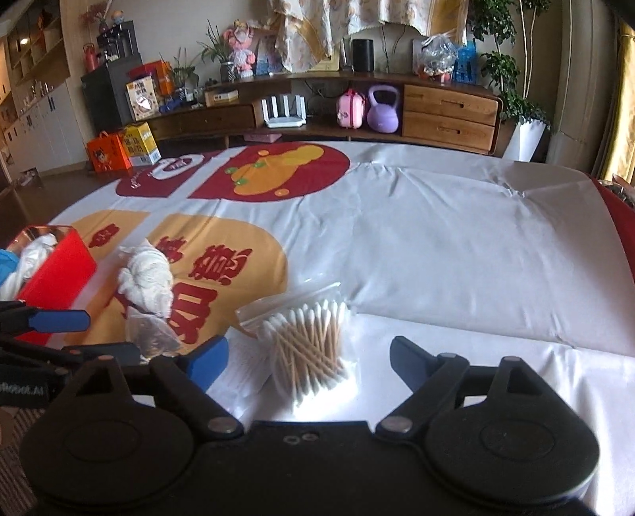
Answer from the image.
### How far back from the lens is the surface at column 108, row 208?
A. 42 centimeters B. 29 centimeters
A.

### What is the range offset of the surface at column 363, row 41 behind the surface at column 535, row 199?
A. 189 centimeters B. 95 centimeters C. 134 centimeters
B.

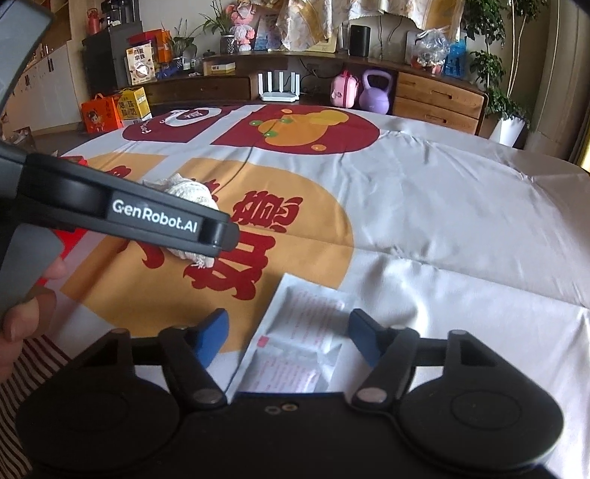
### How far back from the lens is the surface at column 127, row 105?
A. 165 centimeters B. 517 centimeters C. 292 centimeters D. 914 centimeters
A.

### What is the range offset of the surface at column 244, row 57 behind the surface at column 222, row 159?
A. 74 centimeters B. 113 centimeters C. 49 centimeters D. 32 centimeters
B.

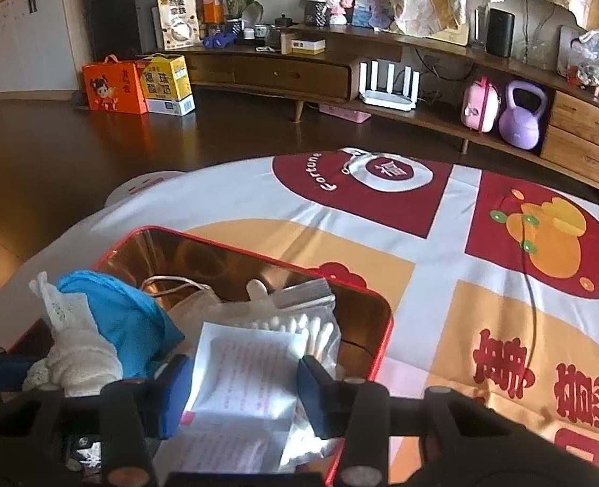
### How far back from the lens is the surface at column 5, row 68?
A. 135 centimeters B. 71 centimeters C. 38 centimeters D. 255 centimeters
D.

